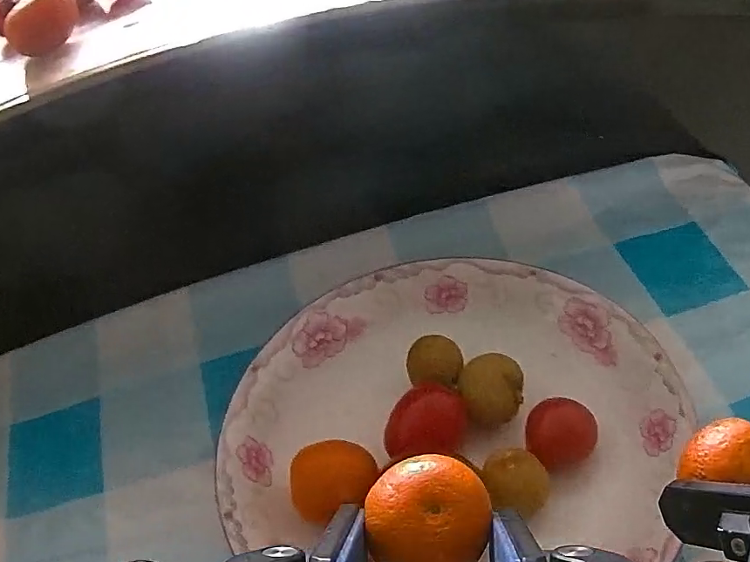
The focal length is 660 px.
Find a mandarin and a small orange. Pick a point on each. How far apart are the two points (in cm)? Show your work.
Mandarin: at (730, 450), depth ≈ 16.7 cm
Small orange: at (429, 509), depth ≈ 14.4 cm
Difference in the image plane ≈ 8.3 cm
Depth difference = 16.7 - 14.4 = 2.3 cm
Distance = sqrt(difference in the image plane^2 + depth difference^2) = sqrt(8.3^2 + 2.3^2) = 8.6 cm
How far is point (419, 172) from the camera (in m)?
0.328
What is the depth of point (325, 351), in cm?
28.5
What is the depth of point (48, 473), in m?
0.273
